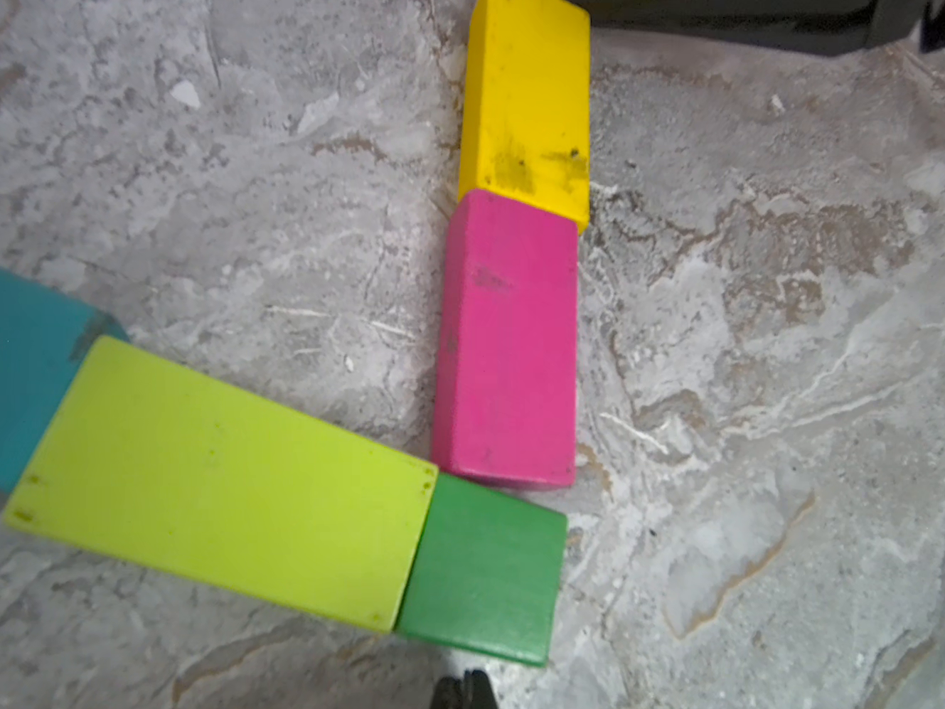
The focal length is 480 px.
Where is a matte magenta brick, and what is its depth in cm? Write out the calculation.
Position in the image: (510, 295)
Opposite edges: (502, 486), (511, 199)
Span in pixels = sqrt((511 - 502)**2 + (486 - 199)**2) = 287 px
Actual span ~ 6.0 cm
Distance = focal length * actual span / span in pixels = 480 * 6.0 / 287 = 10.0 cm
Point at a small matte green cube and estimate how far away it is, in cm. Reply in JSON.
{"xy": [482, 592], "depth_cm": 8.9}
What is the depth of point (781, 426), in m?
0.146
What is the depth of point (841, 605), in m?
0.142
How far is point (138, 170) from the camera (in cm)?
9.4
